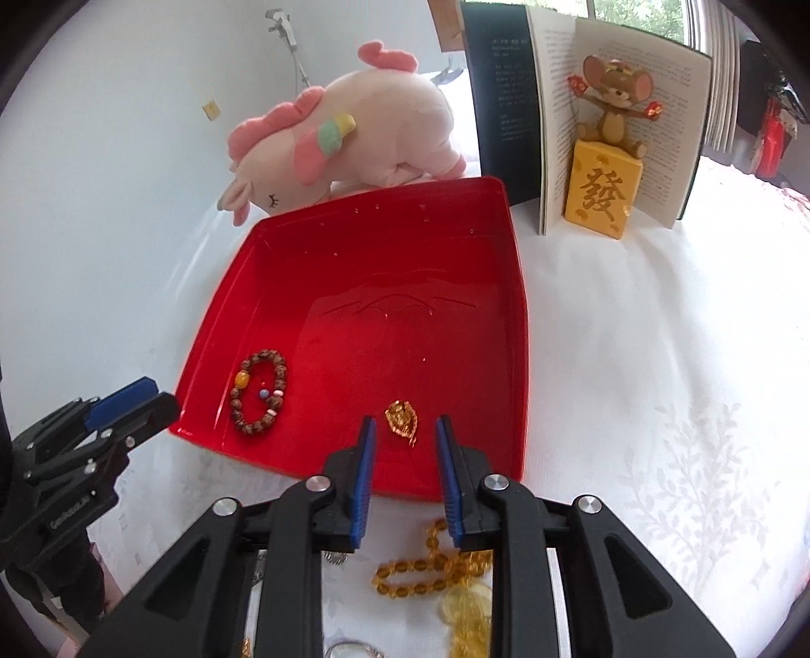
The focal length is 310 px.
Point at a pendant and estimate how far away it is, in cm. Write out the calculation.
Pixel: (402, 420)
Edge pixels: (394, 401), (413, 445)
Apparent size = sqrt((413 - 394)^2 + (445 - 401)^2) = 48 px
Real size ≈ 3.4 cm
Distance from the camera = focal length * real size / apparent size = 310 * 3.4 / 48 = 22.0 cm
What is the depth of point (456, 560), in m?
0.154
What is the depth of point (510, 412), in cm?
19.4
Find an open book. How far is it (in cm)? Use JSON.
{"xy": [557, 101], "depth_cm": 16.3}
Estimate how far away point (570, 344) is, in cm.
20.5
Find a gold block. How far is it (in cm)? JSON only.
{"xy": [602, 187], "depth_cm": 21.4}
